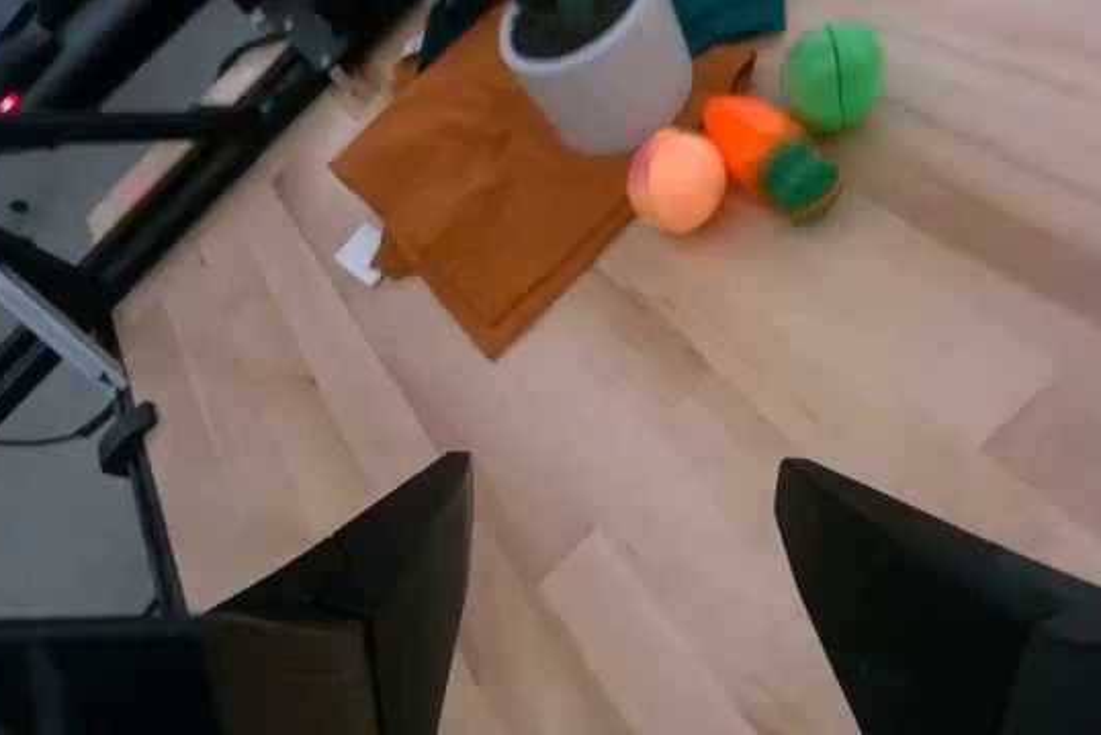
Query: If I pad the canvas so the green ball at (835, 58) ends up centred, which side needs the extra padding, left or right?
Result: right
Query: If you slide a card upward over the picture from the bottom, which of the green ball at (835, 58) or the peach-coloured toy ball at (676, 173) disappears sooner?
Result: the peach-coloured toy ball
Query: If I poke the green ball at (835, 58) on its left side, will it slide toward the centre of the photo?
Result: no
